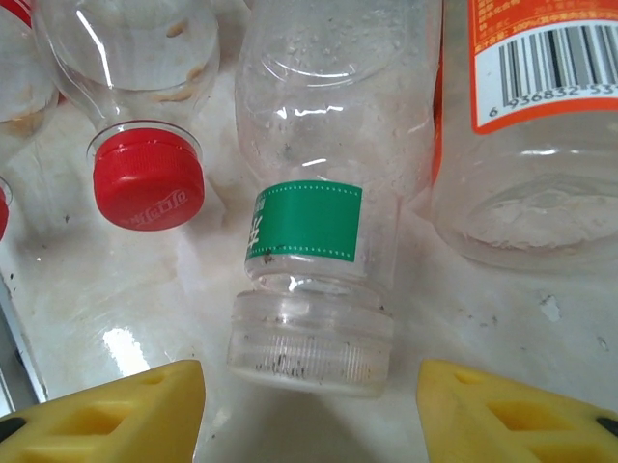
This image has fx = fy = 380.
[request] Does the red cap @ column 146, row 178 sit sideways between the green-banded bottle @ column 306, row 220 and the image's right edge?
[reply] No
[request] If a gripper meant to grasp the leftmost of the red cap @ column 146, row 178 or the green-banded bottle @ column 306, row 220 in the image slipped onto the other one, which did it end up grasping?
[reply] The green-banded bottle
